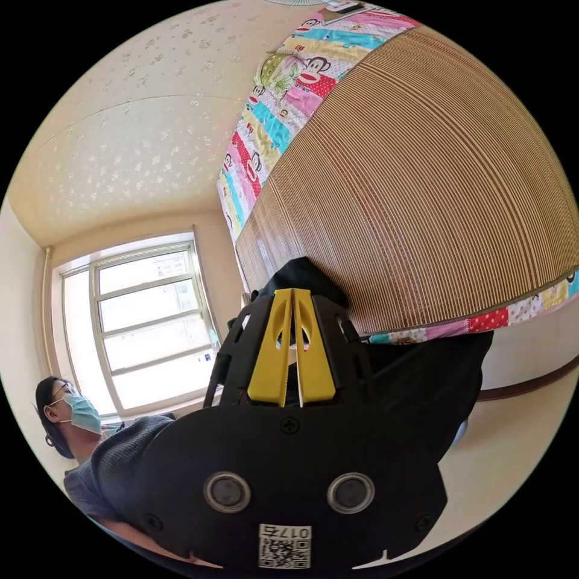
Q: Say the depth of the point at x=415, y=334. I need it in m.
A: 0.362 meters.
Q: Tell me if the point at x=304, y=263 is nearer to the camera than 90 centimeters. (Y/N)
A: Y.
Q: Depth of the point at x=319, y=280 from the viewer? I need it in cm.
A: 54.4 centimeters.
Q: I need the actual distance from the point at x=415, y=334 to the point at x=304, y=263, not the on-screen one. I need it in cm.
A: 41.6 centimeters.
